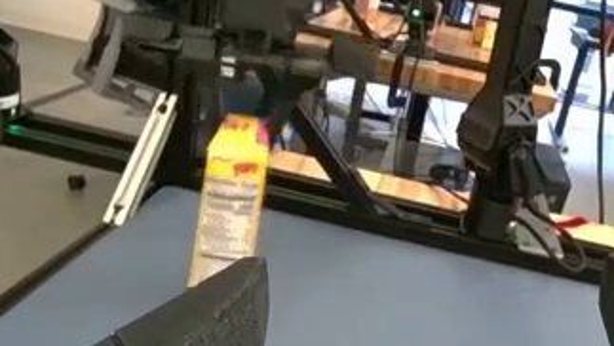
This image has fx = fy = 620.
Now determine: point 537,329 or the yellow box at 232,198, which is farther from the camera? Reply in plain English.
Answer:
That would be point 537,329.
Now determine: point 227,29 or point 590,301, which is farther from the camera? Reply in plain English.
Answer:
That would be point 590,301.
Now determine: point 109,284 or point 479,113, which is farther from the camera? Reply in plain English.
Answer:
That would be point 479,113.
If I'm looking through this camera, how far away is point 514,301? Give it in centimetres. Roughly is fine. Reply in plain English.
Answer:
59 cm, roughly.
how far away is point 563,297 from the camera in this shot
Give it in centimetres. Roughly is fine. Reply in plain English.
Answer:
Roughly 61 cm.
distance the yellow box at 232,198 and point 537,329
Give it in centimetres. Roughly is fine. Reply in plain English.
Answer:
About 31 cm apart.
